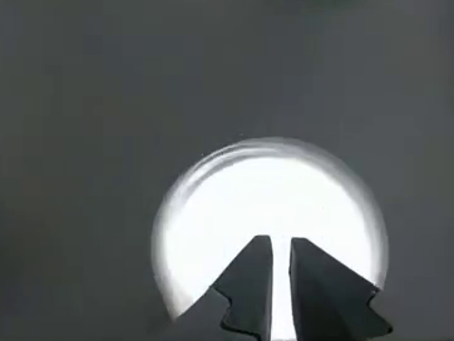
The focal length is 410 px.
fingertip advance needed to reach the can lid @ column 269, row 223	4.6 cm
